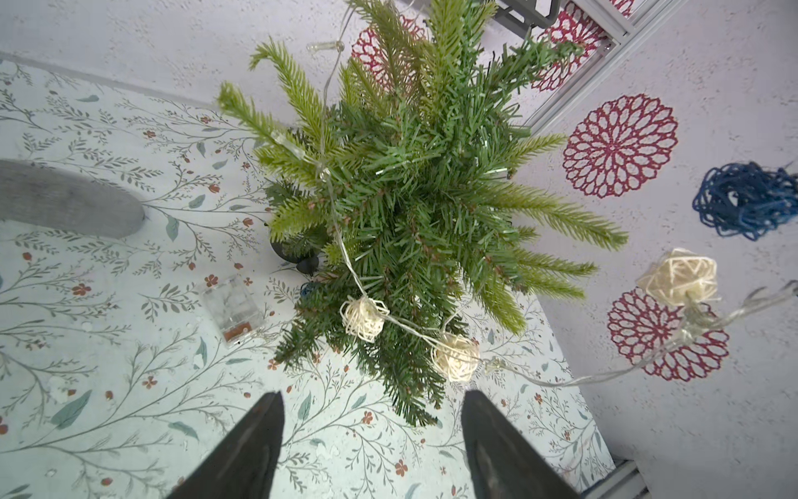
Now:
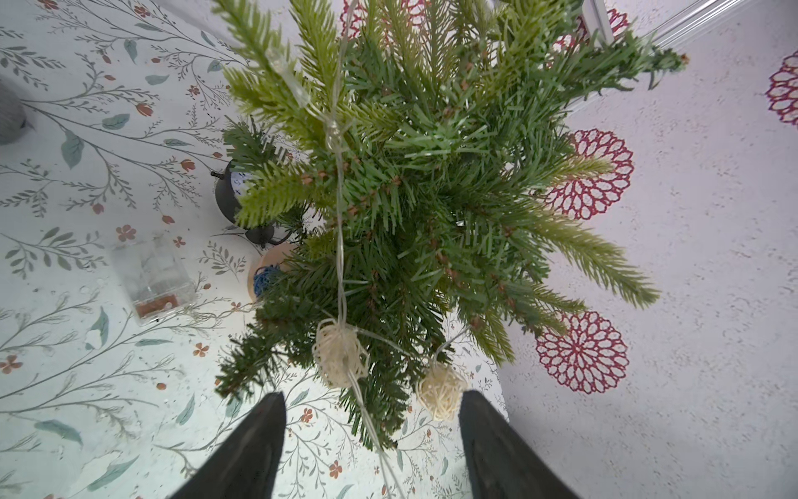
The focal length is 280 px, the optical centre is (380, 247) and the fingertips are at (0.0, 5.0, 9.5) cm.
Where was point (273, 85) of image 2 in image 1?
[280, 151]
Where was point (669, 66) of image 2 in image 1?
[569, 53]
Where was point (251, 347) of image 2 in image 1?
[296, 332]
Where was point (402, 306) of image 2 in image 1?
[409, 290]
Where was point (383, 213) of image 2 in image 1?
[370, 217]
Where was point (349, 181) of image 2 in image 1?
[341, 199]
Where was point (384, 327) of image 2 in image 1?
[397, 308]
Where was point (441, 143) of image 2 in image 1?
[398, 158]
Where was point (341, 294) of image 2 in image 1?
[360, 287]
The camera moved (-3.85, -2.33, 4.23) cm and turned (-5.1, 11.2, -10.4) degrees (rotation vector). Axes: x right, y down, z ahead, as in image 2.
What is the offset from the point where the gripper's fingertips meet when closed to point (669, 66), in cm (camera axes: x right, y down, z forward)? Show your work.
In image 1: (569, 53)
Lens distortion: small
Corrected for the turn = (569, 53) rotated by (5.1, -11.2, 10.4) degrees = (537, 71)
Parallax in x = 537 − 669 = -132 px
Pixels from centre = 537 − 380 = 157 px
Depth = (focal length × move right − pixels from centre × move ahead) / parallax = (280 × (-3.85) − 157 × 4.23) / (-132) = (-1078 − 664.11) / (-132) = -1742.11 / (-132) = 13.2 cm
Right of the camera ≈ 13.8 cm
Down from the camera ≈ -8.0 cm
Offset = (right, down, depth) − fingertips = (13.8, -8.0, 13.2) − (0.0, 5.0, 9.5) = (13.8, -13.0, 3.7) cm
Would the fingertips close on that exact spot? no
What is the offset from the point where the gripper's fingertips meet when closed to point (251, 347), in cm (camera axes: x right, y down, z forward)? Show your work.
In image 1: (296, 332)
Lens distortion: small
Corrected for the turn = (296, 332) rotated by (5.1, -11.2, 10.4) degrees = (221, 289)
Parallax in y = 289 − 347 = -58 px
Pixels from centre = 289 − 247 = 42 px
Depth = (focal length × move down − pixels from centre × move ahead) / parallax = (280 × (-2.33) − 42 × 4.23) / (-58) = (-652.4 − 177.66) / (-58) = -830.06 / (-58) = 14.3 cm
Right of the camera ≈ -6.6 cm
Down from the camera ≈ 4.8 cm
Offset = (right, down, depth) − fingertips = (-6.6, 4.8, 14.3) − (0.0, 5.0, 9.5) = (-6.6, -0.2, 4.8) cm
Would the fingertips close on that exact spot? no
